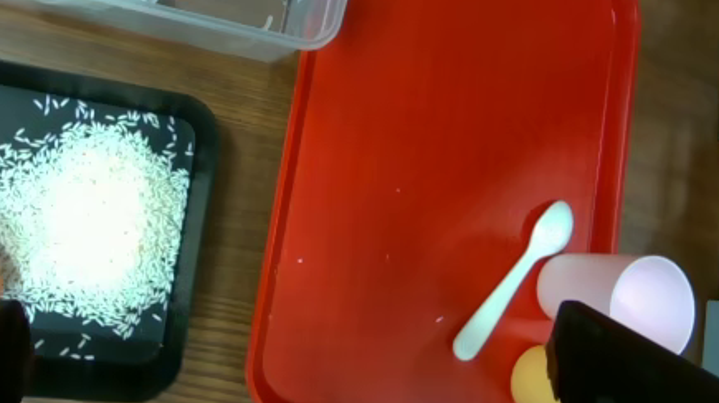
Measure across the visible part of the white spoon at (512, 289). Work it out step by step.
Physical span ≈ 15.2 cm
Endpoints: (463, 360), (569, 208)
Span in the image = √((569 - 463)² + (360 - 208)²) = 185 px
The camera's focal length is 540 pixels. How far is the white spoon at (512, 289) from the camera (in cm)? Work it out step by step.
Distance = focal length · physical span / span in the image = 540 · 15.2 / 185 = 44.4 cm
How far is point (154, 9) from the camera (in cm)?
27.6
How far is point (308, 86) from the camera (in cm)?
39.4
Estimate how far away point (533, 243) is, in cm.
43.4
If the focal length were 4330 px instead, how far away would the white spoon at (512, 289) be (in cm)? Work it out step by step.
Distance = focal length · physical span / span in the image = 4330 · 15.2 / 185 = 355.8 cm
